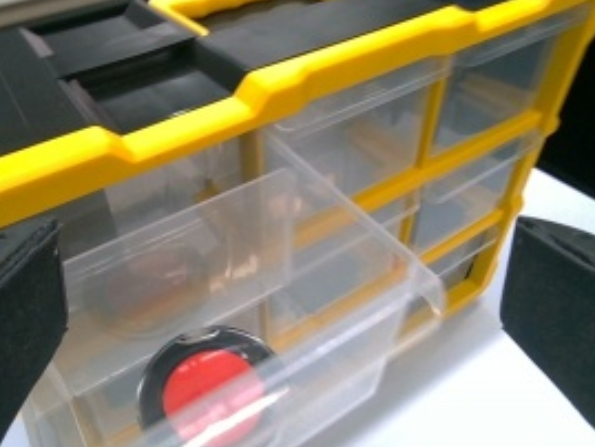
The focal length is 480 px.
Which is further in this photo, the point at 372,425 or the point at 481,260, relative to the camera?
the point at 481,260

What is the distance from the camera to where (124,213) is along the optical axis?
0.191 m

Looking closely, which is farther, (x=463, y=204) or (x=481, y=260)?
(x=481, y=260)

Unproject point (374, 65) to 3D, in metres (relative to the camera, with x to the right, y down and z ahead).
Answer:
(0.035, -0.073, 0.227)

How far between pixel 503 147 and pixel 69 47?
0.296 meters

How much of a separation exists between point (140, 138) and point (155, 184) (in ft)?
0.082

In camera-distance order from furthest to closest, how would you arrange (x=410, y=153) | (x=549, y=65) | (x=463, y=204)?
1. (x=463, y=204)
2. (x=549, y=65)
3. (x=410, y=153)

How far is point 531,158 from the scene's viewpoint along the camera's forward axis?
1.316ft

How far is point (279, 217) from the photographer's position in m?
0.204

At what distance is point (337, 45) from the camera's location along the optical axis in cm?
21.8

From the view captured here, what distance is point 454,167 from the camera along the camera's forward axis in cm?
33.4

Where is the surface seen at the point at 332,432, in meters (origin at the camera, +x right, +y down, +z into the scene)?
(0.028, 0.172, 0.408)

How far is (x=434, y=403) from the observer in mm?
432

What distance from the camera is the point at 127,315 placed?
18.7 centimetres

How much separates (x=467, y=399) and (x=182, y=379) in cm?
31.8

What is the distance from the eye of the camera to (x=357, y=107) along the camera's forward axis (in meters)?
0.230

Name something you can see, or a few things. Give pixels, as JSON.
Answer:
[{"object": "clear drawer", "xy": [237, 308]}]

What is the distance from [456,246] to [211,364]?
0.903 ft
